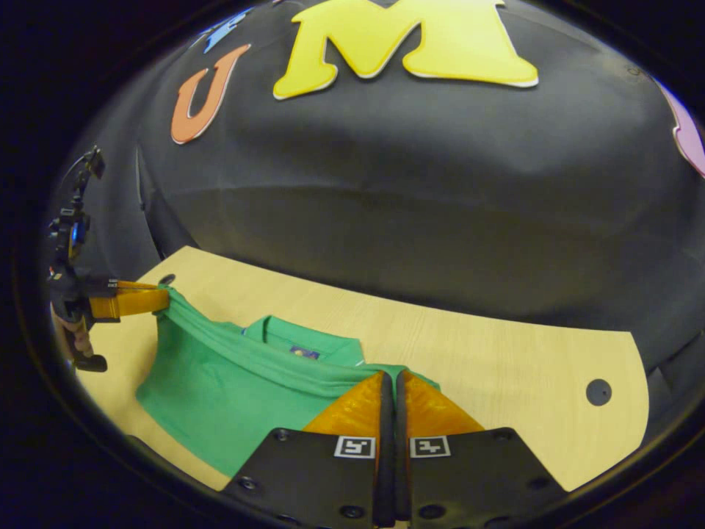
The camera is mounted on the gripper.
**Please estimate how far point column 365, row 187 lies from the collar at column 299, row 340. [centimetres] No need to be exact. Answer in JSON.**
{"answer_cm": 24}

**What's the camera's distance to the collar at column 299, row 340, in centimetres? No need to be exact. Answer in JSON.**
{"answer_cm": 29}

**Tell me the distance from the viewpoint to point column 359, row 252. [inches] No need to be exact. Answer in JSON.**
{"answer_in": 14}

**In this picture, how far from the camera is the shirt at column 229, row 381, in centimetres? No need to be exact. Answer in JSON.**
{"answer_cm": 23}

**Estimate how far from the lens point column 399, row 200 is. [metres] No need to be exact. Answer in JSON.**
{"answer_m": 0.27}

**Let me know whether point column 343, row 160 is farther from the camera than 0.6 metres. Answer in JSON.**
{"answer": false}

